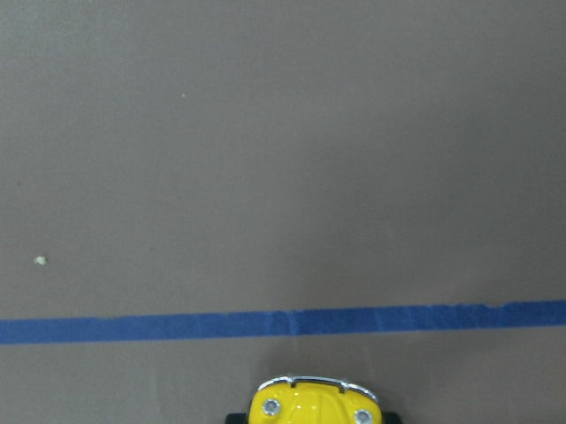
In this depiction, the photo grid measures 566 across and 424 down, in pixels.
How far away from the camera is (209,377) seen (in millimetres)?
166

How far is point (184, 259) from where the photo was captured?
0.17 meters

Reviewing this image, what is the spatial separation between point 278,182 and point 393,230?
0.05m

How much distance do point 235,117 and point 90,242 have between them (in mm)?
78

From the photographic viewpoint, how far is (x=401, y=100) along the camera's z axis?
0.533ft

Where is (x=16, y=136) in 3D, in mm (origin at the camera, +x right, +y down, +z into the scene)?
(-109, -32, 167)

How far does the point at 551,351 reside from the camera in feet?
0.53

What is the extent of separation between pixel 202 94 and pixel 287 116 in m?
0.04

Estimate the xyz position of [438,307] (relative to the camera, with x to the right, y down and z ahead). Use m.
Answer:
(0.062, 0.038, 0.163)

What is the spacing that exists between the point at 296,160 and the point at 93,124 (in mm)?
83

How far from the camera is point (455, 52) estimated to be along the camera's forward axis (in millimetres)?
162

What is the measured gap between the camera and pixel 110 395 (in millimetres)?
167

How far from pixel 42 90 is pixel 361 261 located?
0.480ft

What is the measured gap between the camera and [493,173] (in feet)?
0.53

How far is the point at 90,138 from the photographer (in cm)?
16.6

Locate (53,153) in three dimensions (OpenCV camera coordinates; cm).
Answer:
(-9.3, -2.5, 16.6)

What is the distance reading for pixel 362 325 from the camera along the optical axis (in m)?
0.16

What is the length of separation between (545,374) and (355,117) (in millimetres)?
127
